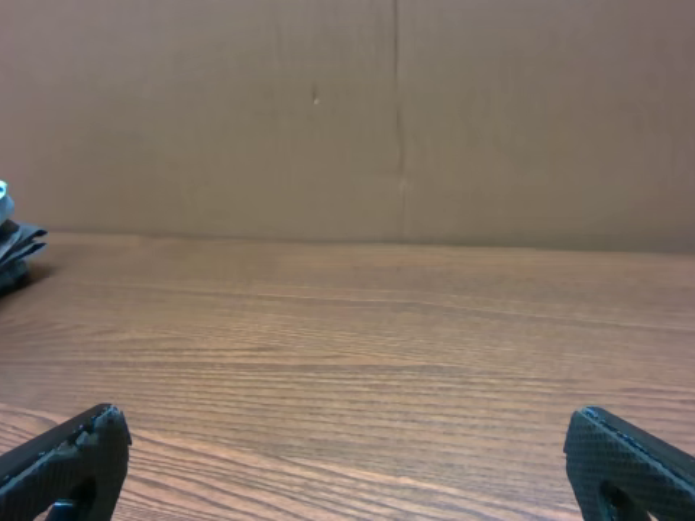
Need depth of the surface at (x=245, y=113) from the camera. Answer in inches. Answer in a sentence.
Relative to the camera, the surface at (x=245, y=113) sits at a depth of 23.8 in.
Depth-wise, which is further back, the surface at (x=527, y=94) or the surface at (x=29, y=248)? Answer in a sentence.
Checking the surface at (x=527, y=94) against the surface at (x=29, y=248), the farther from the camera turns out to be the surface at (x=29, y=248).
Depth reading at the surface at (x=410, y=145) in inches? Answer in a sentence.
Relative to the camera, the surface at (x=410, y=145) sits at a depth of 22.6 in.
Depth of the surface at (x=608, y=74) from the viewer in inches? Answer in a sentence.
The distance from the camera to the surface at (x=608, y=74) is 19.1 in.
